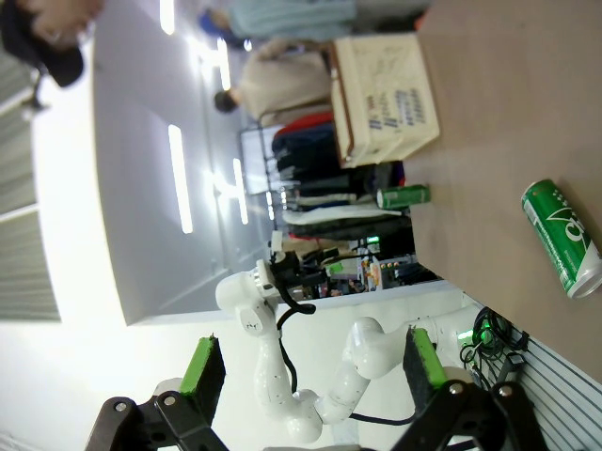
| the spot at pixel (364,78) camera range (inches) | 28.1 |
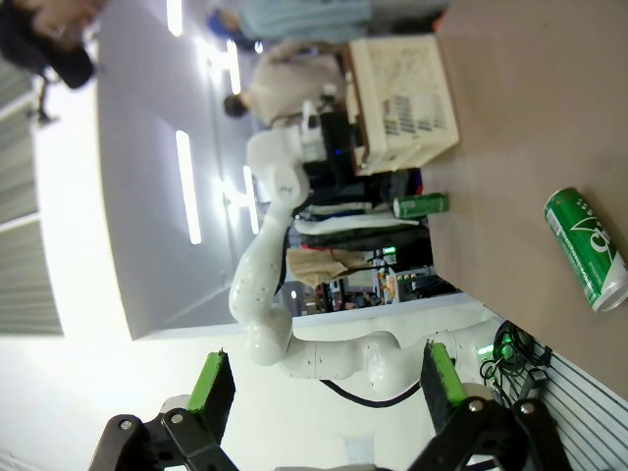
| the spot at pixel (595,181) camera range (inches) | 11.7 |
